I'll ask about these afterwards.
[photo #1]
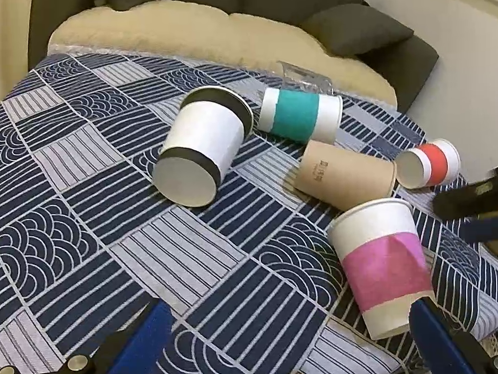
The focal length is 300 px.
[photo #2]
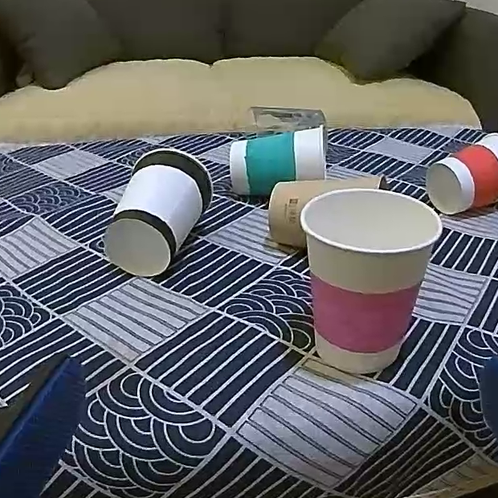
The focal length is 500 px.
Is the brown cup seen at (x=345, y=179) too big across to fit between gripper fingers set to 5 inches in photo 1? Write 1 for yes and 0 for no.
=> 0
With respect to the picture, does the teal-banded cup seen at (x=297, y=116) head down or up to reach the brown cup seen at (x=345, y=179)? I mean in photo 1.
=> Down.
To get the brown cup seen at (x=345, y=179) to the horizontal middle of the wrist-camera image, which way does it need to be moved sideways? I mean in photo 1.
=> Left.
